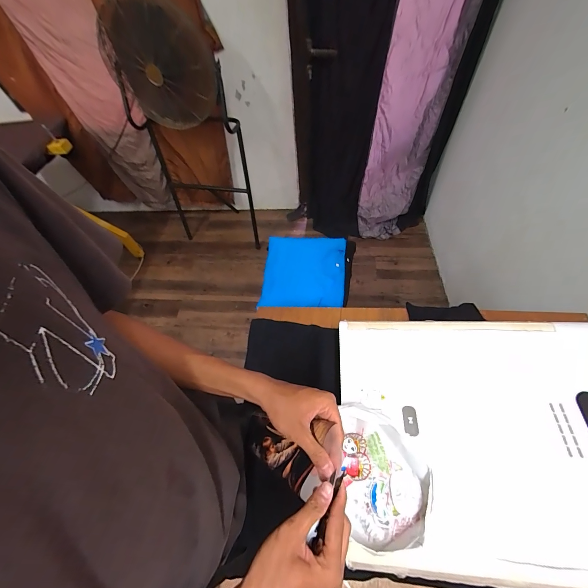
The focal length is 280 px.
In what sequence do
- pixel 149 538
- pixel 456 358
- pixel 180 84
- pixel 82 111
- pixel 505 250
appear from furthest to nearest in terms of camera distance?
pixel 505 250 → pixel 82 111 → pixel 180 84 → pixel 456 358 → pixel 149 538

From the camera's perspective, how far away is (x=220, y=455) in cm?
34.3

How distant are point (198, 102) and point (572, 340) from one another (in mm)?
1565

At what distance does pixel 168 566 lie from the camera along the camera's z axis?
10.75 inches

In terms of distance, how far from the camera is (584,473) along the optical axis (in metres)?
0.431

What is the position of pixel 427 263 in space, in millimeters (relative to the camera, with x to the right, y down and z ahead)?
(884, -200, 1849)

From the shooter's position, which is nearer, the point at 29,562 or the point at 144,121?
the point at 29,562

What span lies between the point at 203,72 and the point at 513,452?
5.257 ft

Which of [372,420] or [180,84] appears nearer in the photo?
[372,420]

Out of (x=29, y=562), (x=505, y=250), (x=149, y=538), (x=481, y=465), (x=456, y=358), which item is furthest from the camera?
(x=505, y=250)

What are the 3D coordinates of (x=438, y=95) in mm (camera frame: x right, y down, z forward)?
(807, -1110, 1562)

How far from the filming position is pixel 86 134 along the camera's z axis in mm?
1643

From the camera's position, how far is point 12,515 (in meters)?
0.154

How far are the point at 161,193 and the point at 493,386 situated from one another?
209.8 centimetres

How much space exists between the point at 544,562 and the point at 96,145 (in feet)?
7.746

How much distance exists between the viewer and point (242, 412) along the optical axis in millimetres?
510

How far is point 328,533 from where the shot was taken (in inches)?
11.93

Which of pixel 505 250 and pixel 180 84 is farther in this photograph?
pixel 505 250

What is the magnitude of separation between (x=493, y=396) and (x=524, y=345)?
4.94 inches

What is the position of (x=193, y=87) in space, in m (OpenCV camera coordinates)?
(-0.446, -0.914, 1.236)

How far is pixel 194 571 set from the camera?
0.997 feet

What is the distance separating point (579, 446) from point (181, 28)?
170.3 centimetres

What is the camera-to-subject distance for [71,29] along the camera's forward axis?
1187 millimetres
